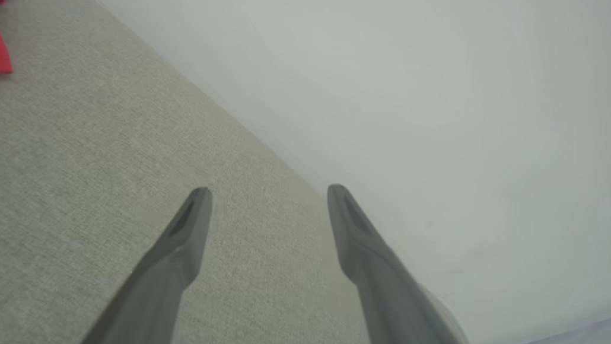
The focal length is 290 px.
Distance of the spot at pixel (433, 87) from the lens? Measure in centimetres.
Roughly 60.0 cm
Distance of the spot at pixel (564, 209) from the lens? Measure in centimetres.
Roughly 74.4 cm
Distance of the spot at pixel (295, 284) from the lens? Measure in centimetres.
Roughly 30.0 cm
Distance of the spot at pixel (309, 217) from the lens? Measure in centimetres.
Roughly 41.4 cm
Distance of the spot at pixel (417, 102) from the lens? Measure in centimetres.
Roughly 61.8 cm
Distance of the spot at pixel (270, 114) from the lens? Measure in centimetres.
Roughly 64.1 cm
